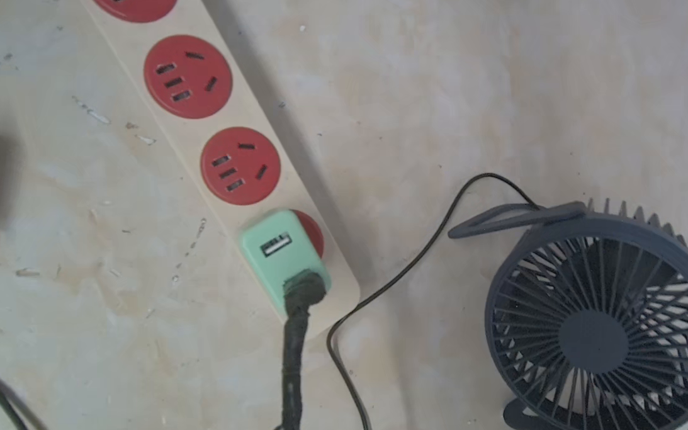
I'd like to know the distance between the mint-green adapter at x=282, y=255 and the dark blue-grey desk fan at x=607, y=318. In metres, please.
Answer:
Approx. 0.170 meters
Is the dark blue-grey desk fan at x=607, y=318 more in the foreground than point x=408, y=352?
Answer:
Yes
What's the camera depth reading for the mint-green adapter at x=282, y=255? In metres, please.
Answer:
Approx. 0.190 meters
From point x=450, y=47, how far is point x=342, y=38? In metres, please.
Answer:
Approx. 0.075 meters
For this image, determine the depth of point x=342, y=38. In metres, please.
Answer:
Approx. 0.267 meters
